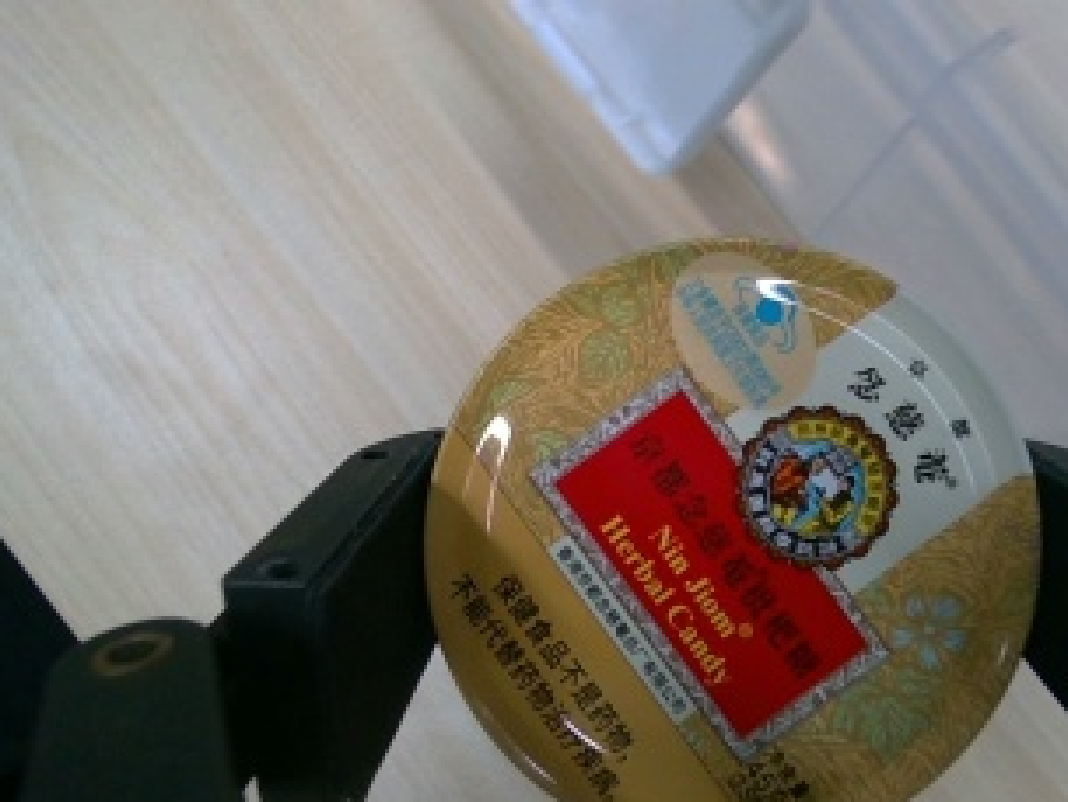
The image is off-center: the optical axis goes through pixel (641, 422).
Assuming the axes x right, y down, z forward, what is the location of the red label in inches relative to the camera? 0.5, 0.8, 2.9
